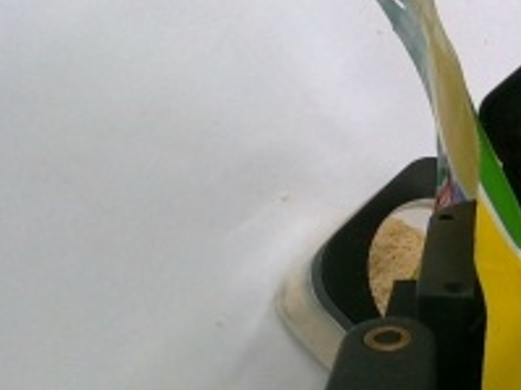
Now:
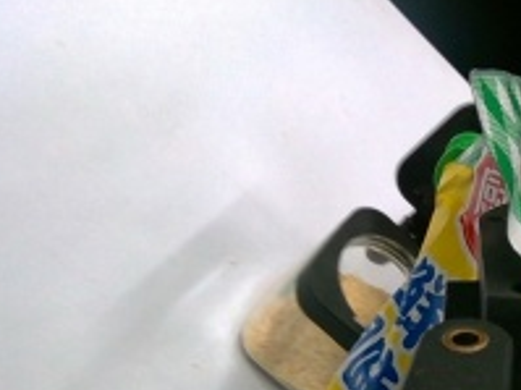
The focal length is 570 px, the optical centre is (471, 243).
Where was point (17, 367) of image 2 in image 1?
[12, 312]
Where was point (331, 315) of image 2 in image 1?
[347, 314]
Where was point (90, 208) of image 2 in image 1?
[118, 122]
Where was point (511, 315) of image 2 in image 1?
on the gripper
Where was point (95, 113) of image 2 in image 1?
[138, 0]
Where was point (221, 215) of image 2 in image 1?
[279, 136]
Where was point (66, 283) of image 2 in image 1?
[79, 215]
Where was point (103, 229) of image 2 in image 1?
[130, 149]
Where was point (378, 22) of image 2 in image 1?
out of view
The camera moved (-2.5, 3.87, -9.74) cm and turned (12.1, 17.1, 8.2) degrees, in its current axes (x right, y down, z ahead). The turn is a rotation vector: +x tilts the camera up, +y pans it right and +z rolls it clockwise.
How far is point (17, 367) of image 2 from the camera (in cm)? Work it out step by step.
Same point in image 1: (12, 312)
Lens distortion: too large to triangulate
Estimated depth ≈ 23.7 cm
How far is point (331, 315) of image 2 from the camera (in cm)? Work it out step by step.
Same point in image 1: (347, 314)
Lens distortion: small
Without the rotation = (347, 314) rotated by (-12.1, -17.1, -8.2) degrees = (160, 493)
Shift in y = 493 − 315 = 178 px
Pixels from centre = 493 − 243 = 250 px
Depth = (focal length × move down − pixels from centre × move ahead) / shift = (570 × 3.87 − 250 × (-9.74)) / 178 = (2205.9 − (-2435)) / 178 = 4640.9 / 178 = 26.1 cm
